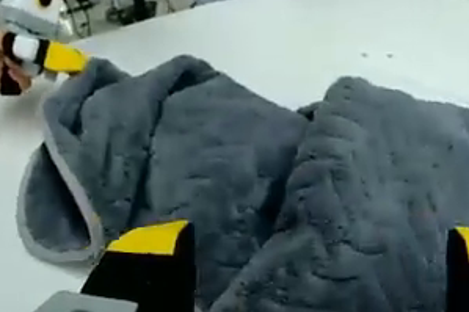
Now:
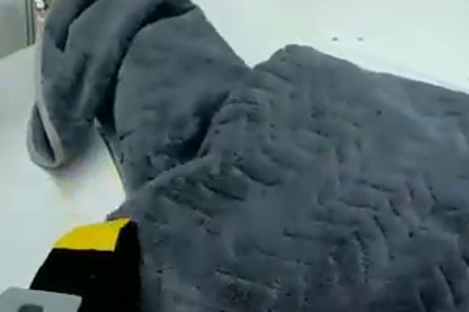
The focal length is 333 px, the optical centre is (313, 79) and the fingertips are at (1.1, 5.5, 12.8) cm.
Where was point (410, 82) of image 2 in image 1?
[463, 110]
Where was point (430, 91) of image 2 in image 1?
out of view
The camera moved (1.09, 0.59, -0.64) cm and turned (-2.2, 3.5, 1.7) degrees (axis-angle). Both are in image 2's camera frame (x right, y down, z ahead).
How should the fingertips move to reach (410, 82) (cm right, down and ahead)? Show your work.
In image 1: (463, 110)
Lens distortion: too large to triangulate
Depth ~ 24.8 cm
Right of the camera ~ 7.4 cm
Down from the camera ~ 0.2 cm
Offset = (right, down, depth) - fingertips = (7.4, 0.2, 24.8) - (1.1, 5.5, 12.8) = (6.3, -5.3, 12.0) cm
If I closed now, would that point be between the fingertips? no
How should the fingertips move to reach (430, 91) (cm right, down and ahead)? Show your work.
In image 1: out of view, so can't triangulate
Depth ~ 24.2 cm
Right of the camera ~ 8.9 cm
Down from the camera ~ 0.9 cm
Offset = (right, down, depth) - fingertips = (8.9, 0.9, 24.2) - (1.1, 5.5, 12.8) = (7.8, -4.6, 11.4) cm
If I closed now, would that point be between the fingertips? no
